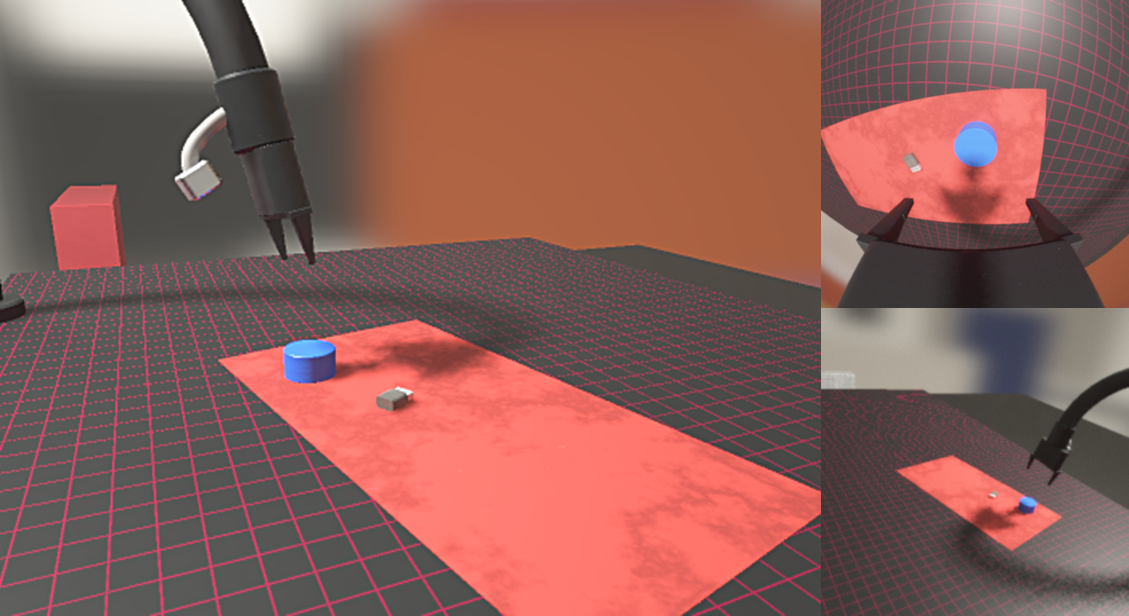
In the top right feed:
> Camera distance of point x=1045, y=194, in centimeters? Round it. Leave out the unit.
23
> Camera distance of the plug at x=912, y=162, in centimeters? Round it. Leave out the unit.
21
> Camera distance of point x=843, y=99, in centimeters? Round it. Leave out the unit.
18
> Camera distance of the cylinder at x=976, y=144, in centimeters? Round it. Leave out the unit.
17
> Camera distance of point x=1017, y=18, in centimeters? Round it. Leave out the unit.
11
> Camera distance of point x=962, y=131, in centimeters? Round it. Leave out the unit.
16
